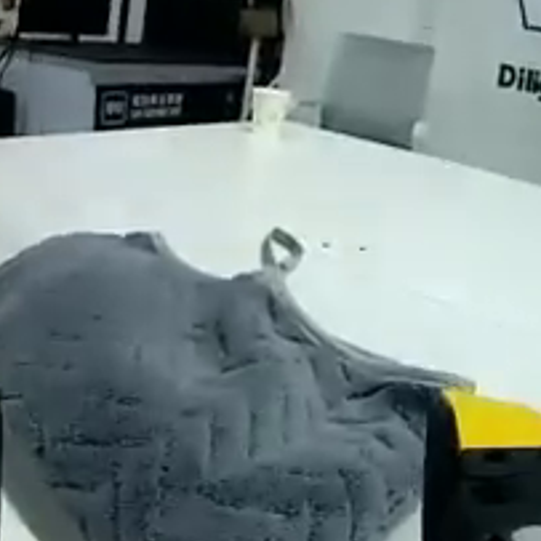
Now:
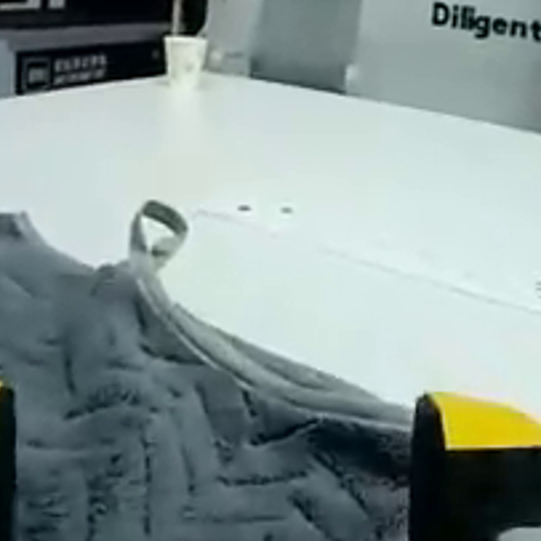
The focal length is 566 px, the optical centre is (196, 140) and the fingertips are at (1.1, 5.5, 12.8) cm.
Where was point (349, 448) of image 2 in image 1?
[417, 403]
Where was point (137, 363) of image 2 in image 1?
[273, 339]
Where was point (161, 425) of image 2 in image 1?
[291, 378]
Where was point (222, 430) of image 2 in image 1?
[326, 388]
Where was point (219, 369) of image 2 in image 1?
[325, 348]
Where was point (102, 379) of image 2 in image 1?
[252, 346]
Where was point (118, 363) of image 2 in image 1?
[263, 337]
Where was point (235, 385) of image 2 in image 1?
[336, 359]
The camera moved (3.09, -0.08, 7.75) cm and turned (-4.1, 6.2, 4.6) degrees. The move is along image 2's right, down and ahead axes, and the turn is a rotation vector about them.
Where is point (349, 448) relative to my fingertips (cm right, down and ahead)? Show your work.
Match in image 1: (417, 403)
Lens distortion: large, but it mostly cancels out here
With the camera's turn undone = (417, 403) rotated by (4.1, -6.2, -4.6) degrees = (361, 332)
Parallax in y = 332 - 448 = -116 px
Pixels from centre = 332 - 140 = 192 px
Depth = (focal length * move down - pixels from centre * move ahead) / parallax = (566 * (-0.08) - 192 * 7.75) / (-116) = (-45.28 - 1488) / (-116) = -1533.28 / (-116) = 13.2 cm
Right of the camera ~ 4.1 cm
Down from the camera ~ 8.3 cm
Offset = (right, down, depth) - fingertips = (4.1, 8.3, 13.2) - (1.1, 5.5, 12.8) = (3.0, 2.8, 0.4) cm
Between the fingers? no
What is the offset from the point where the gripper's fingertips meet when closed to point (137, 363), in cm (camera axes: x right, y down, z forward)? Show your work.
Match in image 1: (273, 339)
Lens distortion: too large to triangulate
Estimated depth ~ 16.2 cm
Right of the camera ~ -1.8 cm
Down from the camera ~ 6.8 cm
Offset = (right, down, depth) - fingertips = (-1.8, 6.8, 16.2) - (1.1, 5.5, 12.8) = (-2.9, 1.3, 3.4) cm
Between the fingers? no
